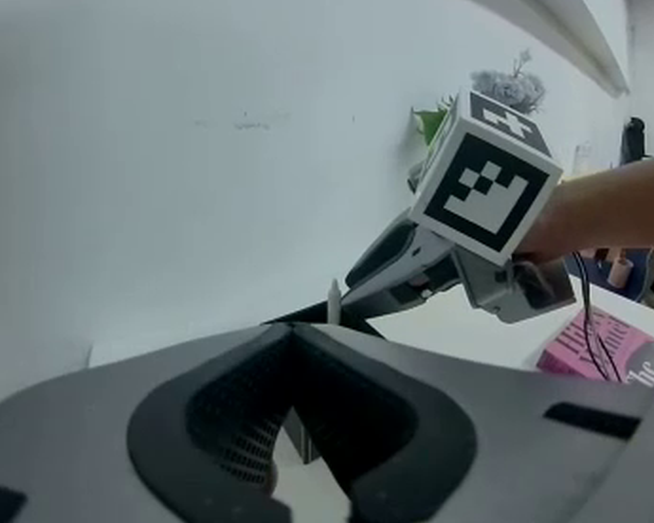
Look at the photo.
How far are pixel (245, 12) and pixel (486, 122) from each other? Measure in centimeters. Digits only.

32.8

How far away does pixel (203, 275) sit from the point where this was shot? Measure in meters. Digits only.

0.399

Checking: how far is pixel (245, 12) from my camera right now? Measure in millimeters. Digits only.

259

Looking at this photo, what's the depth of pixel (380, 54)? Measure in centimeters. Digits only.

38.8

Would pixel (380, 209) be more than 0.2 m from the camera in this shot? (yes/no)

yes

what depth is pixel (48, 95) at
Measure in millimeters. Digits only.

189

